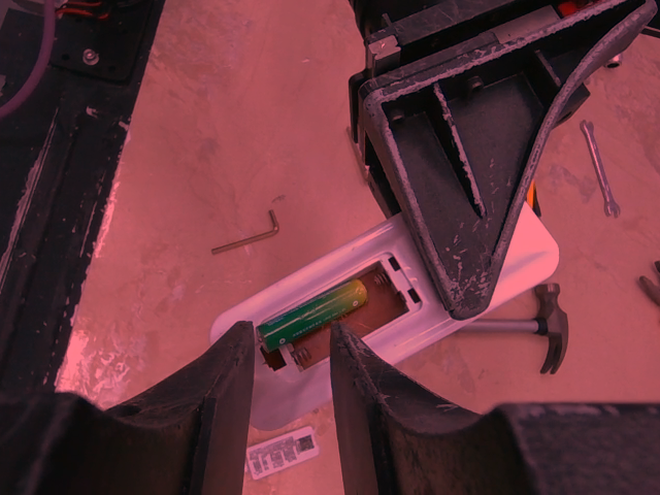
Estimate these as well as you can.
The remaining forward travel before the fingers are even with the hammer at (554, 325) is 143 mm.
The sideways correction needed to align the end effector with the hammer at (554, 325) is 231 mm to the right.
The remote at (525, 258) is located 87 mm from the end effector's fingertips.
